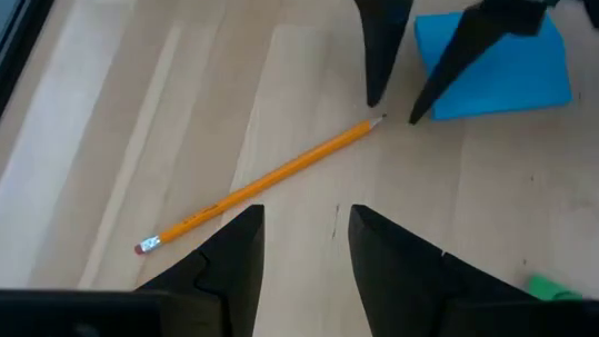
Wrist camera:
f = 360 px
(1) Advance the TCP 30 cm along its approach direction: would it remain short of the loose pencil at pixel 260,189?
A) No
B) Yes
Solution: A) No
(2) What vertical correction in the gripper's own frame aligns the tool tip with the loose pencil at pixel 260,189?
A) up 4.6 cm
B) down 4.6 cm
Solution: B) down 4.6 cm
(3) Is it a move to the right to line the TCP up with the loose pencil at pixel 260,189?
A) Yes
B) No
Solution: B) No
